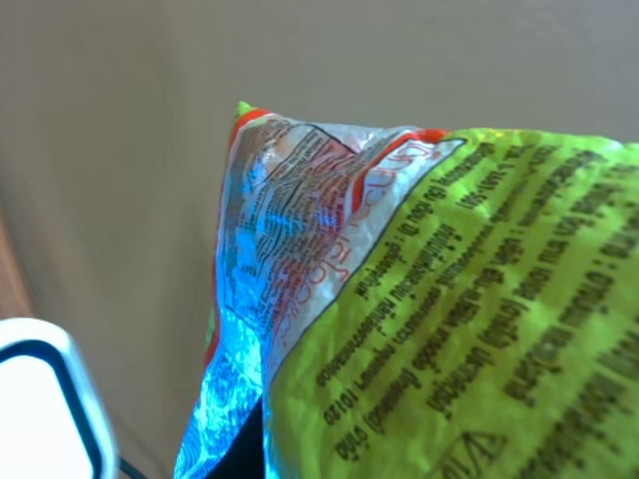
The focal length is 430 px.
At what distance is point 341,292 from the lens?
0.067 m

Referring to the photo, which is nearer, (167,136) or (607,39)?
(607,39)

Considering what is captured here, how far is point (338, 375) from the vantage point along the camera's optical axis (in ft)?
0.203

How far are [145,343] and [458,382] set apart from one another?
229 mm

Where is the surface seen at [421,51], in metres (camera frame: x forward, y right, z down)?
(0.187, 0.044, -0.082)

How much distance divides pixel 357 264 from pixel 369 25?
6.21 inches

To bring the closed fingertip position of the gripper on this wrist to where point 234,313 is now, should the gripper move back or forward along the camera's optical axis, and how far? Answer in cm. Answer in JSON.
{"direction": "forward", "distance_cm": 1.8}

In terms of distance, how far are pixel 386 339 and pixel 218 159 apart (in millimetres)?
176

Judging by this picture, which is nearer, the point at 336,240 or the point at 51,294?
the point at 336,240

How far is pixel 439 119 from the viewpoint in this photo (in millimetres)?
191

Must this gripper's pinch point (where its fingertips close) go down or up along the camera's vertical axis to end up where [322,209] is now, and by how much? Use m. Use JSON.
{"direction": "up", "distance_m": 0.040}

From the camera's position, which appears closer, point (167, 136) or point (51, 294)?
point (167, 136)

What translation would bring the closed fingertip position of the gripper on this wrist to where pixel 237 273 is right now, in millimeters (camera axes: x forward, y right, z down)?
(12, -19, -26)

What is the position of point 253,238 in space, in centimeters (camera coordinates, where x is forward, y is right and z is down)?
(10.0, -1.5, 0.0)

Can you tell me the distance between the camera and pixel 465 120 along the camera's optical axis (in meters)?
0.189

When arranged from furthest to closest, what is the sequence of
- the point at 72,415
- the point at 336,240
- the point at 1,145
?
the point at 1,145 → the point at 72,415 → the point at 336,240

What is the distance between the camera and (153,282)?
237 millimetres

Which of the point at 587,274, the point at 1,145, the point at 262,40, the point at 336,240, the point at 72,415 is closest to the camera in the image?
the point at 587,274

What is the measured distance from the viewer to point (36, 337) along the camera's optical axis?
0.513 feet

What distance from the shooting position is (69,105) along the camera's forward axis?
0.747 ft

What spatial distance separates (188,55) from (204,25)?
16mm

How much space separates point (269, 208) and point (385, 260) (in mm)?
40

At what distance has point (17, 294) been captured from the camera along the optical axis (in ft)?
0.804

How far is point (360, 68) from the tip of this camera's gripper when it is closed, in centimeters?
15.1

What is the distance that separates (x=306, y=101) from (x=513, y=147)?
6.09 inches

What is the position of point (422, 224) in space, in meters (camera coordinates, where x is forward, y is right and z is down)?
(0.064, 0.015, -0.002)

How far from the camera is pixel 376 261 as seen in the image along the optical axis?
6.6 centimetres
